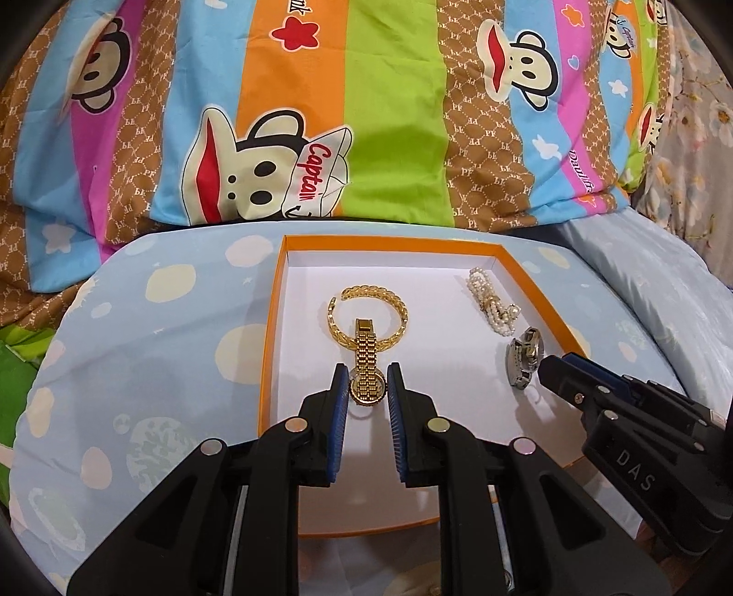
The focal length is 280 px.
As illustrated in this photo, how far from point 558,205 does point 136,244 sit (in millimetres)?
605

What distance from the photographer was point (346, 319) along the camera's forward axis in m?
0.20

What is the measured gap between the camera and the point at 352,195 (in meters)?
0.32

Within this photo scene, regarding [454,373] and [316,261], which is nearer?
[454,373]

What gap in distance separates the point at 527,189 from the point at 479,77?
0.665 feet

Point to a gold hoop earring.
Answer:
[365,398]

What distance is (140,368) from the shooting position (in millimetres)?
140

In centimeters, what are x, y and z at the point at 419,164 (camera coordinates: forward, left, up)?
(34.0, -7.1, 17.7)

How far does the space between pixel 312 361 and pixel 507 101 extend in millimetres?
501

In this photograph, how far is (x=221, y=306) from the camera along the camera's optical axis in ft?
0.63

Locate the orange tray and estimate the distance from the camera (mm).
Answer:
(270, 321), 155 mm

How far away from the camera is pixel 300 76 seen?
10.45 inches

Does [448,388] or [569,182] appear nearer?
[448,388]

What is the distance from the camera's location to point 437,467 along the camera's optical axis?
6.2cm

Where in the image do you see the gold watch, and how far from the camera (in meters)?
[366, 362], 0.168 meters

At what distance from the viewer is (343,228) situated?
0.988 feet

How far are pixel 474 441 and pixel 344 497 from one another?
84 mm

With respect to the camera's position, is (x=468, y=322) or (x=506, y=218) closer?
(x=468, y=322)

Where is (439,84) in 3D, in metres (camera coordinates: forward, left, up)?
(0.307, -0.104, 0.303)

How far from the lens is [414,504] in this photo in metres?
0.11
